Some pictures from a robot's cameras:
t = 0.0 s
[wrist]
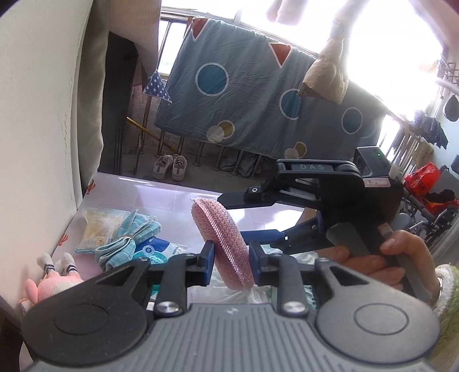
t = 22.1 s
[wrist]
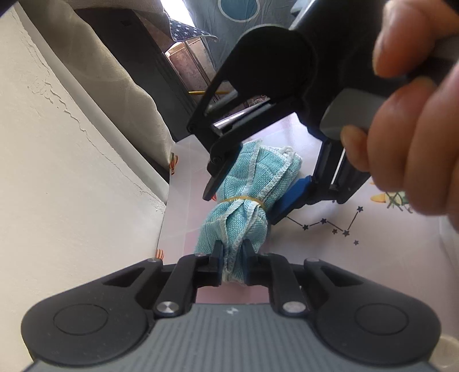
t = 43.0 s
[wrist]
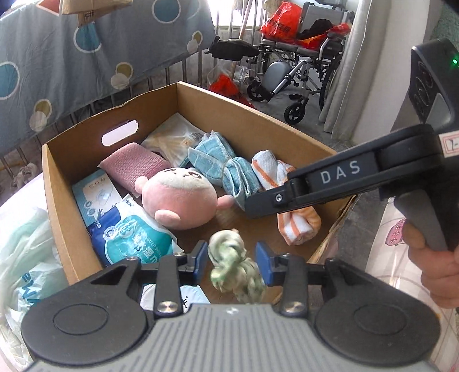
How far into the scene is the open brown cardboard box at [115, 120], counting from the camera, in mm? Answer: 326 millimetres.
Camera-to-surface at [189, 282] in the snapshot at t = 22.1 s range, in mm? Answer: 76 millimetres.
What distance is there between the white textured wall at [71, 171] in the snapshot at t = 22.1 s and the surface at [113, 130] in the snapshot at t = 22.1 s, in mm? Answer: 96 millimetres.
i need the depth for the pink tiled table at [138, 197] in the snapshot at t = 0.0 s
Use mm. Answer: 488 millimetres.
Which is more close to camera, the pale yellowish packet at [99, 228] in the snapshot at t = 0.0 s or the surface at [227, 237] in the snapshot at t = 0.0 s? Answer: The surface at [227, 237] in the snapshot at t = 0.0 s.
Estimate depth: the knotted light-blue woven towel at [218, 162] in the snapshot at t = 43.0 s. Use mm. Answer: 303 millimetres.
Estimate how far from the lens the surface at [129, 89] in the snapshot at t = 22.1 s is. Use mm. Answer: 267 millimetres.
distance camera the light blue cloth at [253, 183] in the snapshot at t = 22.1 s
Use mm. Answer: 177 millimetres.
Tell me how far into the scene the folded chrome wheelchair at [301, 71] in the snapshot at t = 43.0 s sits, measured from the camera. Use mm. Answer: 1063 millimetres.
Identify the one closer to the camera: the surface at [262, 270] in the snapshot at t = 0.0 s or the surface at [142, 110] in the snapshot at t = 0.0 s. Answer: The surface at [262, 270] in the snapshot at t = 0.0 s.
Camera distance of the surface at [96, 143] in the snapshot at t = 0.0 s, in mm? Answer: 405 millimetres.
